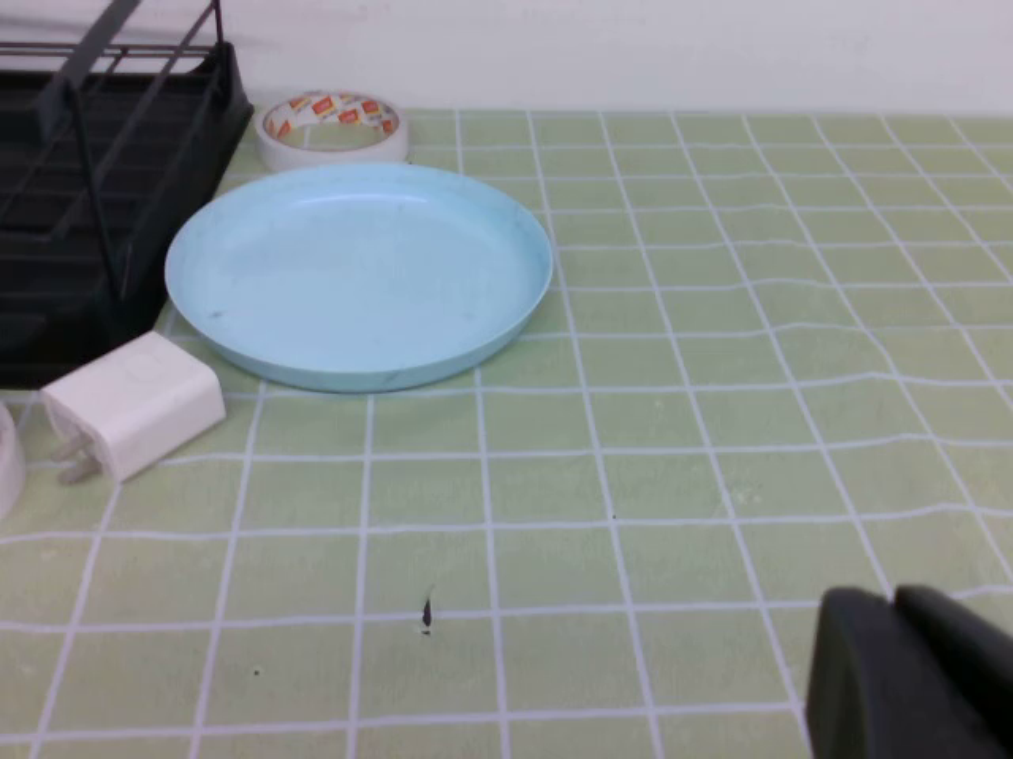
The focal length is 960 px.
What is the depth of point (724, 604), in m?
0.354
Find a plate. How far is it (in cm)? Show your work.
Location: (360, 277)
Edges: (166, 278), (550, 278)
Apparent size = 550 - 166 = 384 px
Actual size ~ 18.6 cm
Depth = focal length * actual size / apparent size = 960 * 18.6 / 384 = 46.5 cm
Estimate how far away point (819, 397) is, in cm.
44.2
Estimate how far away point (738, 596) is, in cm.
35.7
